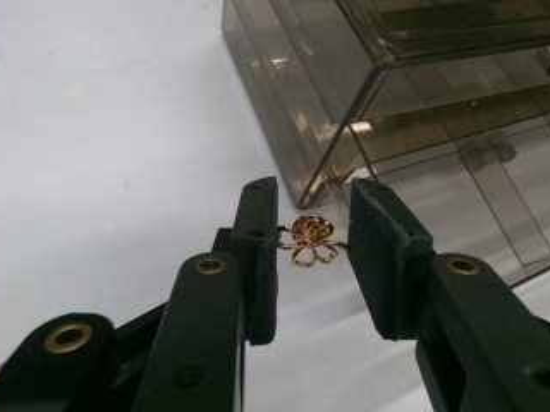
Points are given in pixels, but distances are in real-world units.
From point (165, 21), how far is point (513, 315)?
0.835 ft

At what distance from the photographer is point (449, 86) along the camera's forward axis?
137 millimetres

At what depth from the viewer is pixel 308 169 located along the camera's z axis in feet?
0.566

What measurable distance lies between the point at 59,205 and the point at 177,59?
112mm

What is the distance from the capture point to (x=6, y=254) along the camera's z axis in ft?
0.549

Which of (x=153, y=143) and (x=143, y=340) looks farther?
(x=153, y=143)

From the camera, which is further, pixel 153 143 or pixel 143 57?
pixel 143 57

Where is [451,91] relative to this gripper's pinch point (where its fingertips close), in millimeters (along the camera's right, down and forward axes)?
(54, -52, 28)

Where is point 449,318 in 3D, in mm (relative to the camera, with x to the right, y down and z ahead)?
(30, 20, 64)

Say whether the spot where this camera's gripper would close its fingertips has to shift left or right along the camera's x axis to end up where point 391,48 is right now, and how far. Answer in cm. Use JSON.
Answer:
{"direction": "right", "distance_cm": 2.1}

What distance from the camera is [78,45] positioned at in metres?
0.223

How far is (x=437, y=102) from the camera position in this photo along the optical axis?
146mm

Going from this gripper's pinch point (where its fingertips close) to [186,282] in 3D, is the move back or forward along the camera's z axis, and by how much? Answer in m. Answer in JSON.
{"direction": "back", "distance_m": 0.044}

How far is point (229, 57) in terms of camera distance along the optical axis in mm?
239

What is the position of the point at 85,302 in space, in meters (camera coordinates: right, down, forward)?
(-0.082, 0.042, 0.164)

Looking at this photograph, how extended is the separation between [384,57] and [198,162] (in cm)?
12.1

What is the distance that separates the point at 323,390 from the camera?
0.165 metres

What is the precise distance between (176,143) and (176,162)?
12 mm

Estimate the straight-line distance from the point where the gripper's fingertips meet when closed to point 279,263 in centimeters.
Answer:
7.8

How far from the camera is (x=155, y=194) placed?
191 millimetres

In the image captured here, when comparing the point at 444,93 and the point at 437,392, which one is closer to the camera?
the point at 437,392

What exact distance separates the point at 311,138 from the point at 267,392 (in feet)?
0.367

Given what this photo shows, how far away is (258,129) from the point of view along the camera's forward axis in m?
0.219

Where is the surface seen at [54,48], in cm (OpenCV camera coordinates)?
(-12.7, -9.1, 21.8)

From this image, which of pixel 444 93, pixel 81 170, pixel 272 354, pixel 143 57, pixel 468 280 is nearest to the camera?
pixel 468 280

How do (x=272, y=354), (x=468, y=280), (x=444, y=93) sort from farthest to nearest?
(x=272, y=354)
(x=444, y=93)
(x=468, y=280)
